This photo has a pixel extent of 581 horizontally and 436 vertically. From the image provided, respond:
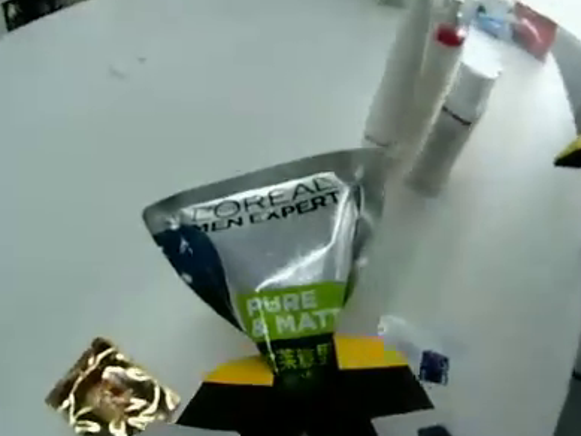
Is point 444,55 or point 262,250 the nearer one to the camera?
point 262,250

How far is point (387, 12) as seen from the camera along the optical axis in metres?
0.686

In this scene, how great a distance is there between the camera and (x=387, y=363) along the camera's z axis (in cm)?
8.1

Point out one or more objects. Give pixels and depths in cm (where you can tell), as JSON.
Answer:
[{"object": "gold foil sachet", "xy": [112, 393], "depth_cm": 13.9}, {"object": "white round table", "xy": [35, 211], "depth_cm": 20.3}, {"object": "small clear sachet", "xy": [415, 353]}]

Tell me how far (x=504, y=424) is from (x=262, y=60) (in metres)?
0.472

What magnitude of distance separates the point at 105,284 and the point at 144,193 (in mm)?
81

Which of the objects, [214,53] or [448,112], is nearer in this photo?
[448,112]

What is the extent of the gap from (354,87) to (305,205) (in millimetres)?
335

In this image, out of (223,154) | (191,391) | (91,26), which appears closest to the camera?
(191,391)

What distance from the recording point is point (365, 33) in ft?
1.730

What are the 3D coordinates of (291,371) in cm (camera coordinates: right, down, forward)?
(0.0, 4.5, 8.5)

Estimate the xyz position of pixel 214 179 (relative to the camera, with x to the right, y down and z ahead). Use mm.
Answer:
(-61, -30, 249)

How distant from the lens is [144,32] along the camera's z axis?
1.422 feet

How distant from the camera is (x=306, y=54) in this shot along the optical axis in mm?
420

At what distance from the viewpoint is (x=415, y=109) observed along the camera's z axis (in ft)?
0.809

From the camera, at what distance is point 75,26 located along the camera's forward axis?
46.3 cm

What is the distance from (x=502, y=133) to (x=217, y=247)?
45.0 cm

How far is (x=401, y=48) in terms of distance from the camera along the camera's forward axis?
18.3 centimetres
